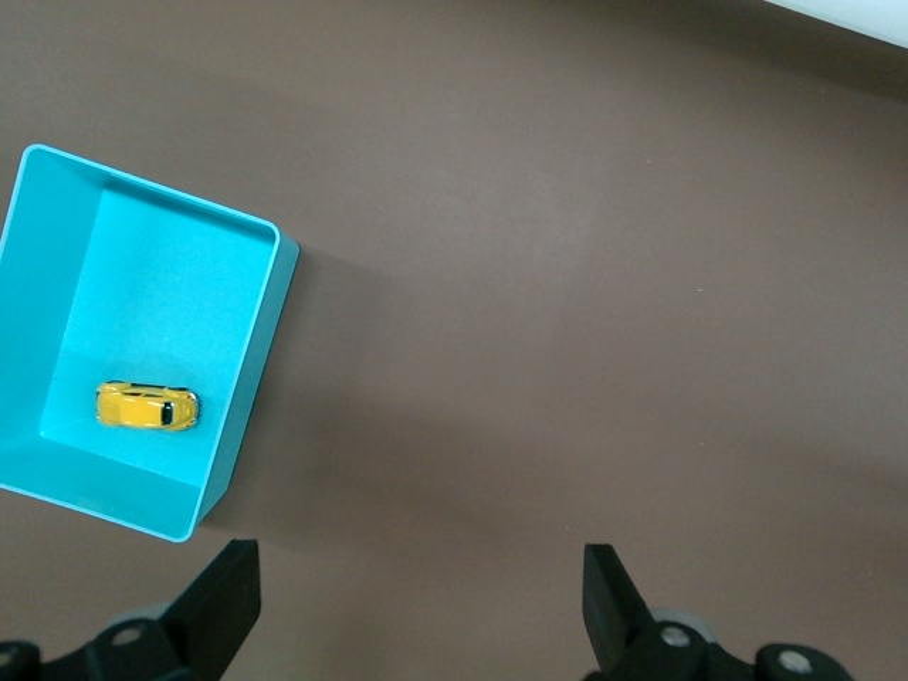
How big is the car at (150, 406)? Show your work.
Real size ≈ 10.2 cm
Edge pixels: (97, 401), (197, 411)
Size in pixels = √((197 − 97)² + (411 − 401)²) = 100 px
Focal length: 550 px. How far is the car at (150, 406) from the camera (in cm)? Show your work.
Depth = focal length × real size / size in pixels = 550 × 10.2 / 100 = 56.1 cm
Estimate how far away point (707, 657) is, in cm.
9.9
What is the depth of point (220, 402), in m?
0.62
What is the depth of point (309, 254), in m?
0.60
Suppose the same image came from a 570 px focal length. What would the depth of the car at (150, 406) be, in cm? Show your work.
Depth = focal length × real size / size in pixels = 570 × 10.2 / 100 = 58.1 cm
